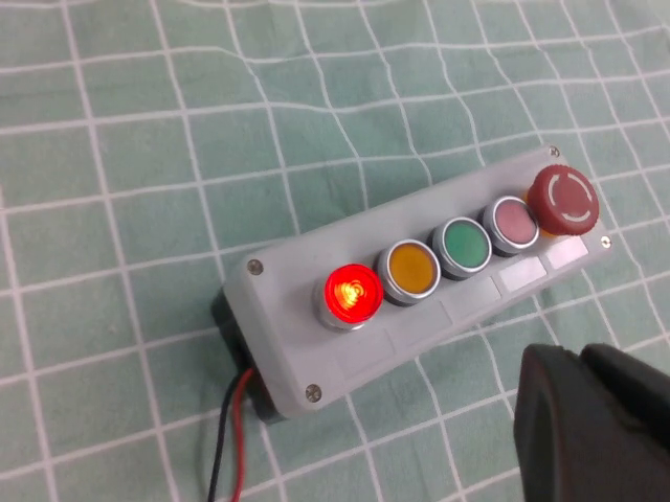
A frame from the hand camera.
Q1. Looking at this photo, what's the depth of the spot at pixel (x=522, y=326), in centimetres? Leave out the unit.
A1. 38.1

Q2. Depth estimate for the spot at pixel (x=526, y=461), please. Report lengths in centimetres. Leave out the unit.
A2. 11.2

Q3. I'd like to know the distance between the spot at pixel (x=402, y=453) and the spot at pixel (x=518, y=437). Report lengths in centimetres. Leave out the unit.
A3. 21.9

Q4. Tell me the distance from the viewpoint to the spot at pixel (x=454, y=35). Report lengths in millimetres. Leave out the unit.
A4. 445

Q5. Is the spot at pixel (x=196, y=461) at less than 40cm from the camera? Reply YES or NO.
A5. YES

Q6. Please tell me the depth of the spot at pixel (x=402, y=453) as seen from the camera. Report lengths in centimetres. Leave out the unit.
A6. 32.7

